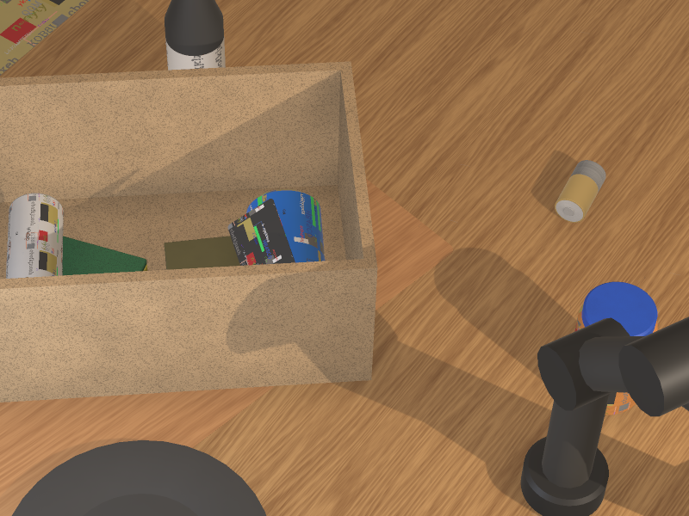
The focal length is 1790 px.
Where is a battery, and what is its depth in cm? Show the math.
Pixel: (580, 191)
Edge pixels: (564, 219), (596, 162)
Size in the image = √((596 - 564)² + (219 - 162)²) = 65 px
Physical size ≈ 6.9 cm
Depth = focal length × physical size / size in the image = 1790 × 6.9 / 65 = 190.0 cm
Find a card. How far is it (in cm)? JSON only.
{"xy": [261, 236], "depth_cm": 166.8}
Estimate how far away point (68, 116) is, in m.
1.748
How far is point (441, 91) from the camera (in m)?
1.955
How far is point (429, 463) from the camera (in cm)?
164.8
